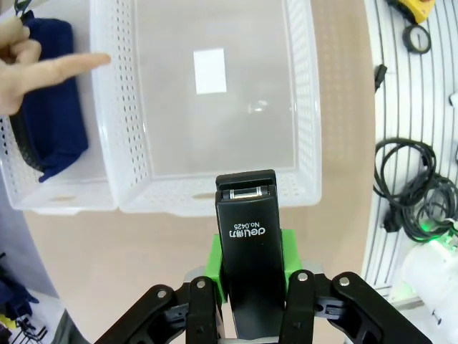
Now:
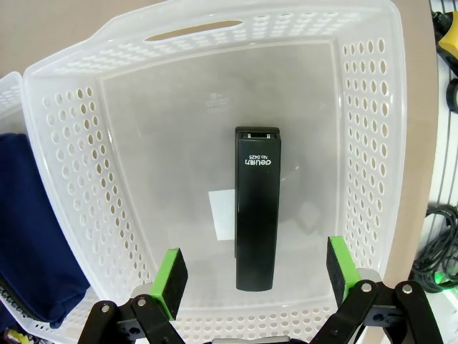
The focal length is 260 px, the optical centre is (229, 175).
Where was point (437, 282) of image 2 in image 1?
[424, 229]
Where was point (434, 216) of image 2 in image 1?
[409, 148]
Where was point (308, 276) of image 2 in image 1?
[271, 136]
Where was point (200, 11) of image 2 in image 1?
out of view
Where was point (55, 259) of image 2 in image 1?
[65, 115]
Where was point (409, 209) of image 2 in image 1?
[356, 84]
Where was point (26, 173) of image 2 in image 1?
[64, 48]
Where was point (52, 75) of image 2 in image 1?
out of view
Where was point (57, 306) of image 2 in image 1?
[53, 155]
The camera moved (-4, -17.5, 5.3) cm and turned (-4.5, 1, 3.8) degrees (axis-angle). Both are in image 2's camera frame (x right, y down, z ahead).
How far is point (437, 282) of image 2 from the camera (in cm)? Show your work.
Same point in image 1: (424, 229)
Lens distortion: too large to triangulate
Estimated depth: about 40.3 cm
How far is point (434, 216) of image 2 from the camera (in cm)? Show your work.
Same point in image 1: (409, 148)
Lens distortion: too large to triangulate
Estimated depth: about 36.4 cm
